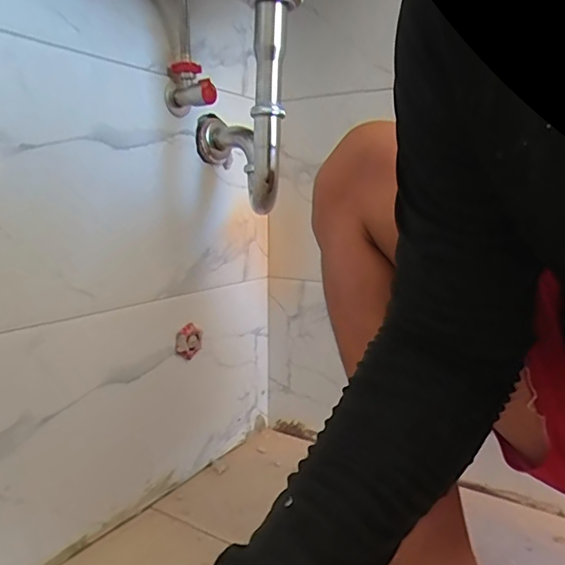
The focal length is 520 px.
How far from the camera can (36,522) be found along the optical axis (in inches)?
23.25

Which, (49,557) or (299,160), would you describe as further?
(299,160)

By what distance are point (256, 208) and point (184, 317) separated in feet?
0.67

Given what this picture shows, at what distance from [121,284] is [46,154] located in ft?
0.58

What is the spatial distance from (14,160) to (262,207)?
10.73 inches

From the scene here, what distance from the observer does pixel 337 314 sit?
0.53m

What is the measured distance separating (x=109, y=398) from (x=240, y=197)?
356mm

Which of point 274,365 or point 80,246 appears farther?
point 274,365

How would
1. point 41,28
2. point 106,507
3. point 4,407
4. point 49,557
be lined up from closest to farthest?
1. point 41,28
2. point 4,407
3. point 49,557
4. point 106,507

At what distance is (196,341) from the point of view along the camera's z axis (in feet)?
2.52

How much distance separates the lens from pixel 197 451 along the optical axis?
814mm

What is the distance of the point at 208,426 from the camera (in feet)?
2.72

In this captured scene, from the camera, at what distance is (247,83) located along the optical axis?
790mm

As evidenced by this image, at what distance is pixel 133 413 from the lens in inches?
27.32

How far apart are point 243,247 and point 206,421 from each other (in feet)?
0.93

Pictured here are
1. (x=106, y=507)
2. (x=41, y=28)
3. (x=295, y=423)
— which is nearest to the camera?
(x=41, y=28)

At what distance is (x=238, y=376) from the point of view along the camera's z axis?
878 millimetres

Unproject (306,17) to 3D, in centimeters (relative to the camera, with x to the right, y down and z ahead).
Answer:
(3.4, -37.9, 73.9)

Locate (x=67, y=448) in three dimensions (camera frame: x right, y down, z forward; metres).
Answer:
(-0.252, 0.195, 0.617)

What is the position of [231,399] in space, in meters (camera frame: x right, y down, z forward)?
(-0.085, 0.196, 0.870)

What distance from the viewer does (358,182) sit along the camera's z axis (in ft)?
1.64

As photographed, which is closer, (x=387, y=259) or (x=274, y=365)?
(x=387, y=259)

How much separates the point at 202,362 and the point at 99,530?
0.26 m
